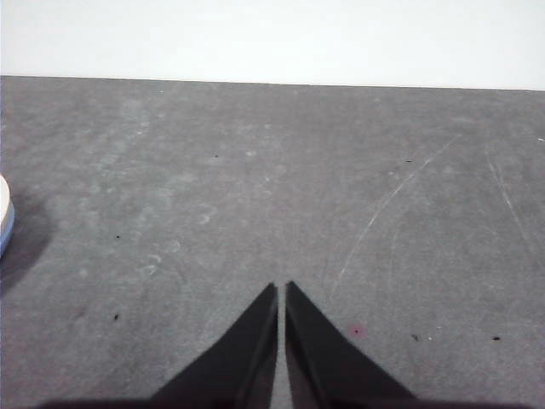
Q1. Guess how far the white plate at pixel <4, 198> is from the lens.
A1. 11.8 inches.

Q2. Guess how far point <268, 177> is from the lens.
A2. 16.3 inches.

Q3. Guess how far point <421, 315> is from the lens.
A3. 10.4 inches.

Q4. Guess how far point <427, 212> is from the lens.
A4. 14.5 inches.

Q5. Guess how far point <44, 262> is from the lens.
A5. 11.7 inches.

